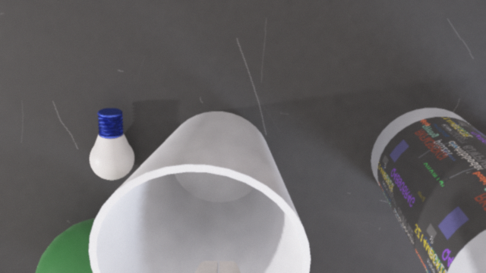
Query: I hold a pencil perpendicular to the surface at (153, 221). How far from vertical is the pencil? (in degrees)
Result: 82
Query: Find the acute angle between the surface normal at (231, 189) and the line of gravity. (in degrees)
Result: 0
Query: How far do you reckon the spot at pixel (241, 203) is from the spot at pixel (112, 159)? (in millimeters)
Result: 83
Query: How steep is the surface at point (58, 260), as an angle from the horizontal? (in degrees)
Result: 63
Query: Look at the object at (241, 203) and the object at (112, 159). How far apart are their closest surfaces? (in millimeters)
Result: 16
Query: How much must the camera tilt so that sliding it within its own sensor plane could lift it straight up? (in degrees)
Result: 67
